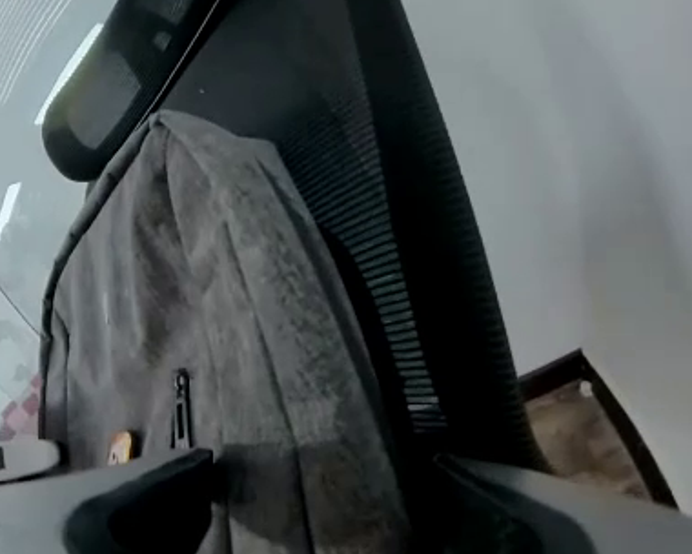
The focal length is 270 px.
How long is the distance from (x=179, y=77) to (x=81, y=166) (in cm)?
20.6

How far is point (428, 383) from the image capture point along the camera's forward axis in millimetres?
110

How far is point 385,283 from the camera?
12.3 cm

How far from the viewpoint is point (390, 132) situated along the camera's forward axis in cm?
13.3

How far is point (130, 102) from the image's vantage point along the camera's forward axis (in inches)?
10.26

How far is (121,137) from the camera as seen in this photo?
0.283 meters

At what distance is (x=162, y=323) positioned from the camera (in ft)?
0.449

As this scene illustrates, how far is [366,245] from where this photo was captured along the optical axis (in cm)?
12.8

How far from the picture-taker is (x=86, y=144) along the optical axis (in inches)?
10.75

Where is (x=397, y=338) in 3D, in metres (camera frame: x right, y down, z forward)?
(0.023, 0.026, 0.117)

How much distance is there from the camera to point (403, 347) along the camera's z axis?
11.6 cm

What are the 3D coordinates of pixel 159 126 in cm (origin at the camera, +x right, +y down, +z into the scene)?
(-11.4, -10.0, 14.4)

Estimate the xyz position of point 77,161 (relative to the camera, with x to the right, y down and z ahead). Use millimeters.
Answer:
(-371, -182, 279)
